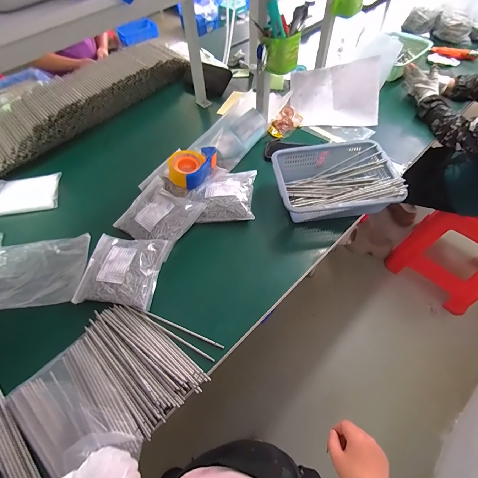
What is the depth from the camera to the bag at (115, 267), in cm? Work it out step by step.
Edge pixels: (71, 301), (170, 243)
Physical size parallel to the image plane ≈ 28.9 cm
Size in pixels = √((170 − 71)² + (301 − 243)²) = 115 px
Focal length ≈ 280 px
Depth = focal length × physical size ÷ size in pixels = 280 × 28.9 ÷ 115 = 70.4 cm
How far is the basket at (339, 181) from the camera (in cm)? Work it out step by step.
Edge pixels: (279, 193), (402, 178)
Physical size parallel to the image plane ≈ 35.1 cm
Size in pixels = √((402 − 279)² + (193 − 178)²) = 124 px
Depth = focal length × physical size ÷ size in pixels = 280 × 35.1 ÷ 124 = 79.3 cm
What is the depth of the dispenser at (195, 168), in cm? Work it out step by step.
Edge pixels: (167, 164), (216, 164)
Physical size parallel to the image plane ≈ 14.6 cm
Size in pixels = 216 − 167 = 49 px
Depth = focal length × physical size ÷ size in pixels = 280 × 14.6 ÷ 49 = 83.4 cm
